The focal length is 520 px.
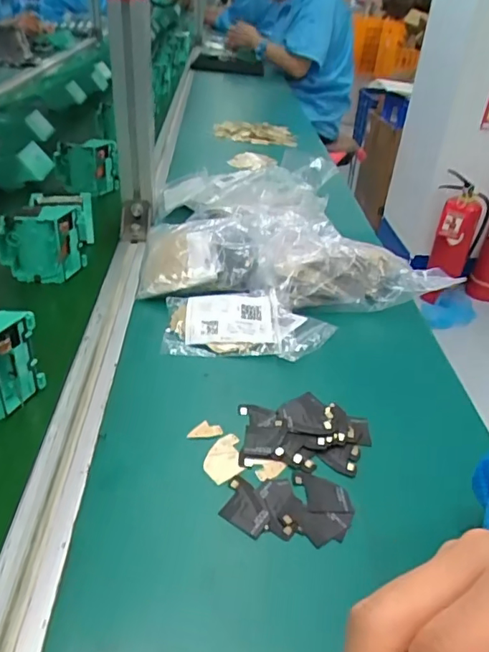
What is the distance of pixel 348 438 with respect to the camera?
15.23 inches

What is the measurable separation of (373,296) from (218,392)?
0.723 ft

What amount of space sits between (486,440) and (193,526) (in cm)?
23.5

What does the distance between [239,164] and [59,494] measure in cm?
72.0

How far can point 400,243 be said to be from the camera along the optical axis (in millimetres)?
2149

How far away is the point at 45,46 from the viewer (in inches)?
69.56

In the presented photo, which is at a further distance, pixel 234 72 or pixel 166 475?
pixel 234 72

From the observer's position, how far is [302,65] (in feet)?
5.894

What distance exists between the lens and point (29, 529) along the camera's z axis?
31.1 centimetres

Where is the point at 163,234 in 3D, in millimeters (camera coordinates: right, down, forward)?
(-92, -104, 591)

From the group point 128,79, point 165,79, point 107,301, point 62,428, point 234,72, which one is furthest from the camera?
point 234,72

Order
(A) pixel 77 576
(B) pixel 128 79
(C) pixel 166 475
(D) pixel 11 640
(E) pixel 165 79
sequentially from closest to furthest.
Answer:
1. (D) pixel 11 640
2. (A) pixel 77 576
3. (C) pixel 166 475
4. (B) pixel 128 79
5. (E) pixel 165 79

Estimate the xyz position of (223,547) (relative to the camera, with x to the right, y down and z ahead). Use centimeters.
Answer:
(-1.3, 13.4, 31.3)

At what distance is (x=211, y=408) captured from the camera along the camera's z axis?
1.335ft

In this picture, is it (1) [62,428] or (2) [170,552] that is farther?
(1) [62,428]

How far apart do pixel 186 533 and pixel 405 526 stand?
0.137 meters

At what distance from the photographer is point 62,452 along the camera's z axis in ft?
1.187

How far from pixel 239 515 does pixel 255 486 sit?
25 mm

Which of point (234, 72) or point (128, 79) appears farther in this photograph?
point (234, 72)

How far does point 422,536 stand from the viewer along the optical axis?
319 millimetres

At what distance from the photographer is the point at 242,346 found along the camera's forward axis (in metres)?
0.465

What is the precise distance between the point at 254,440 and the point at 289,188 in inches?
17.67

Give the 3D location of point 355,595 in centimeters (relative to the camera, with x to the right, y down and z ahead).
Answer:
(6.4, 15.5, 29.8)
